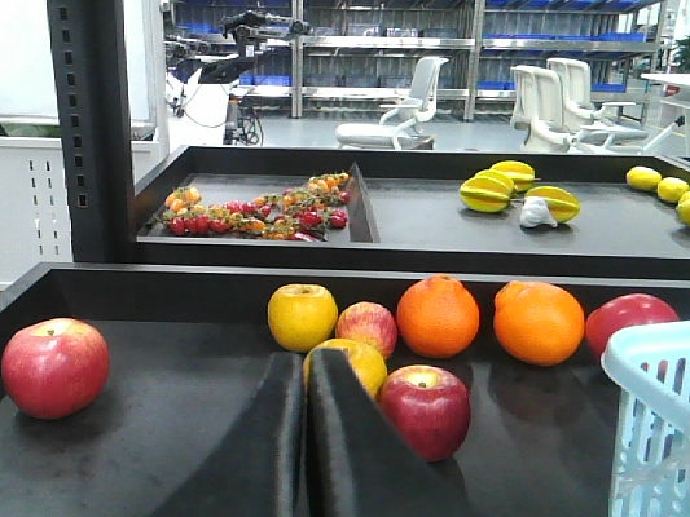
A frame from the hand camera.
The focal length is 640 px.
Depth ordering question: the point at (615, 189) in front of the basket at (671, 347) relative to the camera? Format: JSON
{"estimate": false}
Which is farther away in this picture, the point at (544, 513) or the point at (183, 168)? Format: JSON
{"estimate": "point at (183, 168)"}
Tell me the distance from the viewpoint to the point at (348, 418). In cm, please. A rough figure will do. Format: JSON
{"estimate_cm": 9}
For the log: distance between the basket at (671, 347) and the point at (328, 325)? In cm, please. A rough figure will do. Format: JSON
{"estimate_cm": 35}
